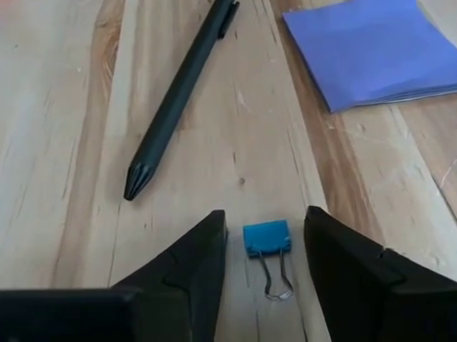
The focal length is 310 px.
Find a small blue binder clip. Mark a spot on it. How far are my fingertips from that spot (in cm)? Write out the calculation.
Where the fingertips would meet: pixel (269, 224), depth ~ 10.9 cm
Small blue binder clip: pixel (267, 242), depth ~ 11.4 cm
Ahead = object depth - fingertip depth = 11.4 - 10.9 = 0.5 cm
Right of the fingertips ~ 0.0 cm
Down from the fingertips ~ 0.8 cm
Distance = sqrt(ahead**2 + right**2 + down**2) = sqrt(0.5**2 + 0.0**2 + 0.8**2) = 0.9 cm
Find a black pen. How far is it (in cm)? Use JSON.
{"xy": [153, 146], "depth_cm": 13.7}
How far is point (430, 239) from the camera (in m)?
0.115
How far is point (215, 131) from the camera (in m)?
0.149
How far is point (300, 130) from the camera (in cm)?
14.5
